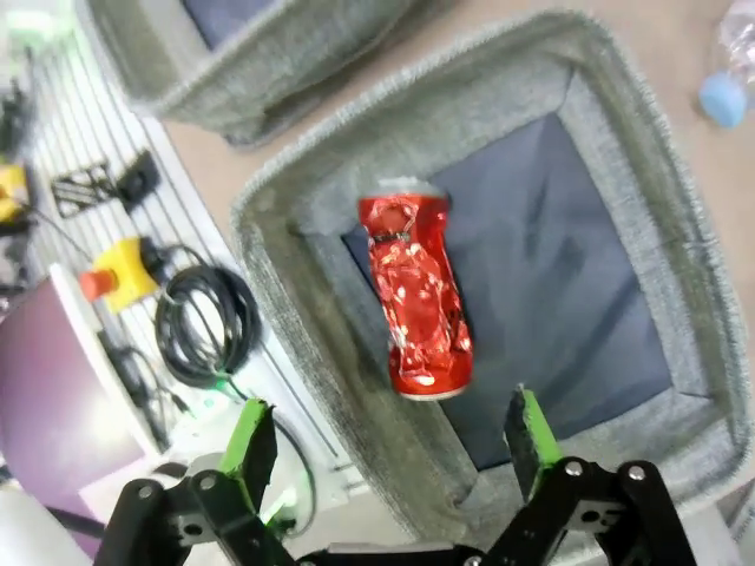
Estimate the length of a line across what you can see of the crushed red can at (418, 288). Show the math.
True span ≈ 4.5 cm
Edge pixels: (378, 296), (455, 282)
Span in the image = √((455 - 378)² + (296 - 282)²) = 78 px
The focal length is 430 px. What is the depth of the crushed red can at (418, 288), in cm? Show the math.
Distance = focal length × true span / span in the image = 430 × 4.5 / 78 = 24.8 cm
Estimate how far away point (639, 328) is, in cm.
24.3
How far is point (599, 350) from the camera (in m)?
0.255
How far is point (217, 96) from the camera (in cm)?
19.3
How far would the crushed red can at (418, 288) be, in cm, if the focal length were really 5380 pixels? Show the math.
Distance = focal length × true span / span in the image = 5380 × 4.5 / 78 = 310.4 cm
